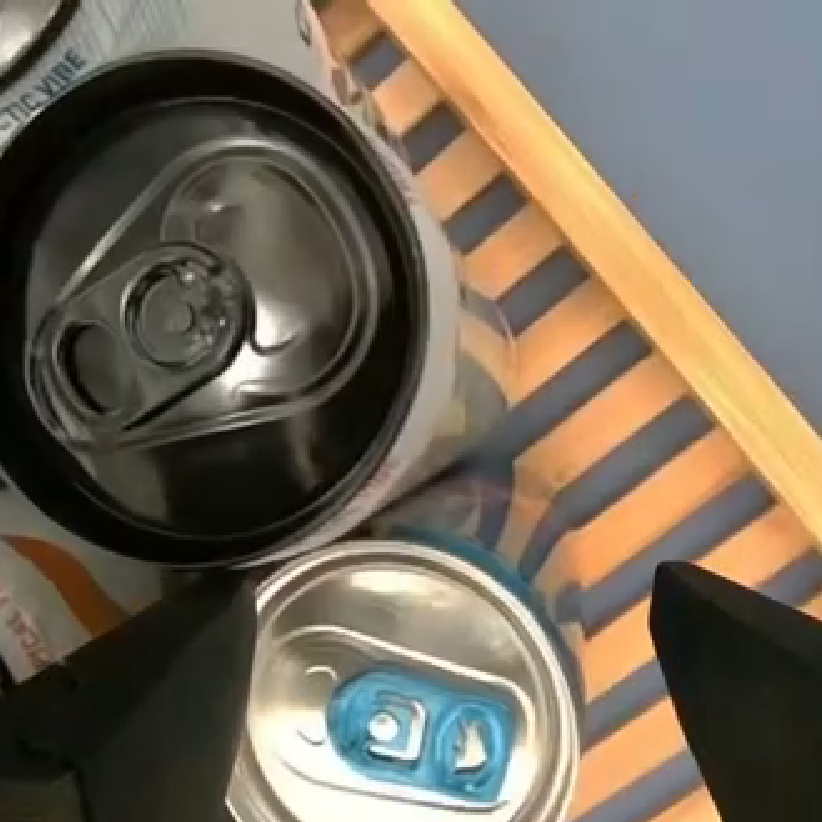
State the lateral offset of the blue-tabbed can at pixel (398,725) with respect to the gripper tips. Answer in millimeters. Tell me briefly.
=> Should be 7 mm left.
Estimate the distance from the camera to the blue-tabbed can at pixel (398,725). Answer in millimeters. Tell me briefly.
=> Approximately 111 mm.
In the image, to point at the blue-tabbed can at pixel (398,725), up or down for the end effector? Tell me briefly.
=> Camera frame says down.
